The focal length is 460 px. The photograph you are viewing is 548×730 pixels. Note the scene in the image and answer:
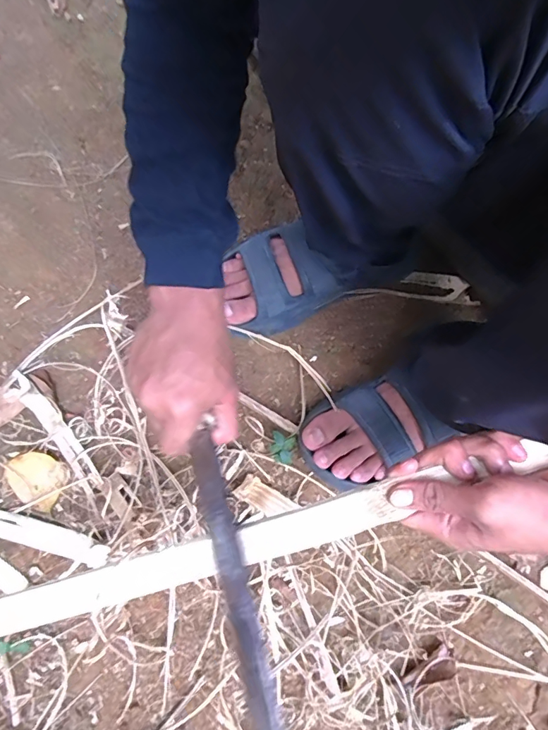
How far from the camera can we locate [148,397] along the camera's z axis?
12.73 inches

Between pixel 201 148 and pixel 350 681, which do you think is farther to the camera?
pixel 350 681

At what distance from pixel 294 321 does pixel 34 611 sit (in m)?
0.376

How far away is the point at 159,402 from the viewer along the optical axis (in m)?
0.322

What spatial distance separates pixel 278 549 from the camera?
0.338 m

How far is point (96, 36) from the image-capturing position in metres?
0.660

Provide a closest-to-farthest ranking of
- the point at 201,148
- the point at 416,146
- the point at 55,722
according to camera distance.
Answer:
the point at 416,146 < the point at 201,148 < the point at 55,722

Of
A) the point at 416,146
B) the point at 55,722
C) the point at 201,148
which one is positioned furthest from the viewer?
the point at 55,722

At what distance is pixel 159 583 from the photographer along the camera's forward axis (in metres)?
0.343

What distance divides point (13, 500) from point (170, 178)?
0.408m

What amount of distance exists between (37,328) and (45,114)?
1.041 feet

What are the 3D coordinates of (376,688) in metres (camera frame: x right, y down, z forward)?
(0.105, 0.332, 0.470)

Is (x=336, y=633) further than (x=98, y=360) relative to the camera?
No

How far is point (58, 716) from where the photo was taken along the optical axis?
45.1 cm

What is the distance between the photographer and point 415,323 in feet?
1.887

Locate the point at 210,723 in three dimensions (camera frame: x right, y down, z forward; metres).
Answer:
(-0.065, 0.365, 0.460)

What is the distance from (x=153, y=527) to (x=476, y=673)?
1.237 feet

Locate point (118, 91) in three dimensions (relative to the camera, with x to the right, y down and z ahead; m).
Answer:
(-0.218, -0.383, 0.635)

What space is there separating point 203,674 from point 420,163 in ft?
1.647

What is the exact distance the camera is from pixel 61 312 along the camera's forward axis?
0.559m

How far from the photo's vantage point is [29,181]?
60.0cm

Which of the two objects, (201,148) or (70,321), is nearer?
(201,148)

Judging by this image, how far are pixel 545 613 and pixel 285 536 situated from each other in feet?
1.174
